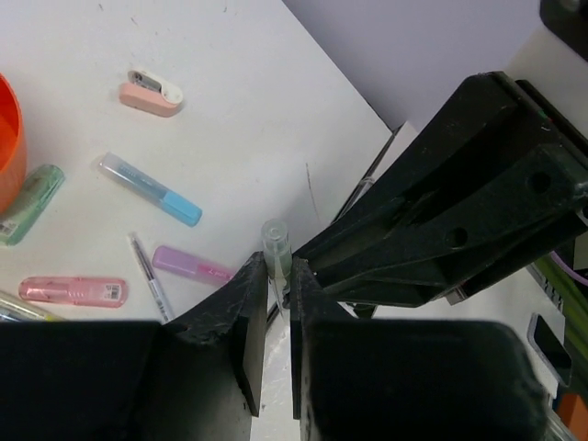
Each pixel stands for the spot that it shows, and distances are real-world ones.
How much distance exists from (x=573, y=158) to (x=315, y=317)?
0.348ft

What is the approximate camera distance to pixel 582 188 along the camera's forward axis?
0.114 metres

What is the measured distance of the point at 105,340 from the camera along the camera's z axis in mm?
32

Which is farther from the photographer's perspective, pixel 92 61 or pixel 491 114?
pixel 92 61

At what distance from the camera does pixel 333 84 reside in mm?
623

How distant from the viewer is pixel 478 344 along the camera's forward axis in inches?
1.26

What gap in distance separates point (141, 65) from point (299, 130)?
0.232 metres

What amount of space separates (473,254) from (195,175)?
0.348 m

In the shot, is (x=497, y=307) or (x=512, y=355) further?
(x=497, y=307)

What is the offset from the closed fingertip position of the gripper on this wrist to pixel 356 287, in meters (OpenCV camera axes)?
(0.037, 0.014, 0.026)

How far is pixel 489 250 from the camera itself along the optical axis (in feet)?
0.492

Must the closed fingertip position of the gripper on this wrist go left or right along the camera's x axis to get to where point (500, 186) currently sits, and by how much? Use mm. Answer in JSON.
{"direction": "right", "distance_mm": 81}

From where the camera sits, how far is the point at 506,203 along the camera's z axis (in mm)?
128

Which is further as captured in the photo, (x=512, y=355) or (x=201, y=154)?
(x=201, y=154)

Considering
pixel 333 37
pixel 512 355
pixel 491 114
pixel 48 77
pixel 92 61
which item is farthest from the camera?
pixel 333 37

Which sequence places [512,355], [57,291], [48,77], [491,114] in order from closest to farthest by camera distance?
[512,355] < [491,114] < [57,291] < [48,77]

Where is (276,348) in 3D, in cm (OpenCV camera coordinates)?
(-2.1, 14.7, 42.3)

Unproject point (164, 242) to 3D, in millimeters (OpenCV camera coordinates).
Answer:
(-141, 20, 392)

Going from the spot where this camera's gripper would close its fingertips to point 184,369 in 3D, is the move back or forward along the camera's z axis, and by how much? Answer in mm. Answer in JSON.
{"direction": "back", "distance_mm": 101}

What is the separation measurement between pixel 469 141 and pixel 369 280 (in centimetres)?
7.7

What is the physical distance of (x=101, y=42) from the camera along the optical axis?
1.373 ft

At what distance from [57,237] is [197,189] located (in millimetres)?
152

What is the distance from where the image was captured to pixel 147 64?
442 millimetres

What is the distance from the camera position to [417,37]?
0.586 m

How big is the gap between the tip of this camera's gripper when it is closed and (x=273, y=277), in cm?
0.6

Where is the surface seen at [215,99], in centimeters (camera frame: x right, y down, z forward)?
(-10.5, -16.6, 48.2)

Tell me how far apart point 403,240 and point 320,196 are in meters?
0.388
